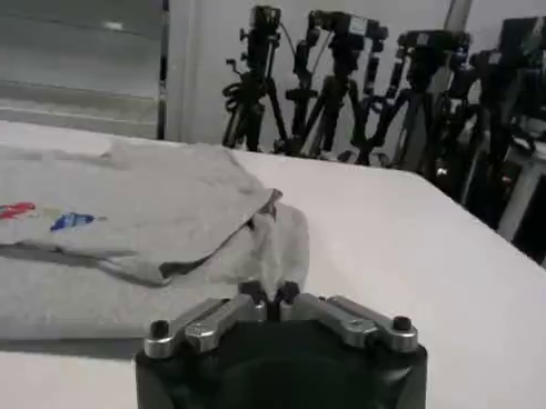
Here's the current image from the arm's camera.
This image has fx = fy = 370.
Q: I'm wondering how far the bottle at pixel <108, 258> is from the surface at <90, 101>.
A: not found
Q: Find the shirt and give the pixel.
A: <99, 210>
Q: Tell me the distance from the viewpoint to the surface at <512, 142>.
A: 113.7 cm
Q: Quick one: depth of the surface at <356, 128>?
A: 130.0 cm
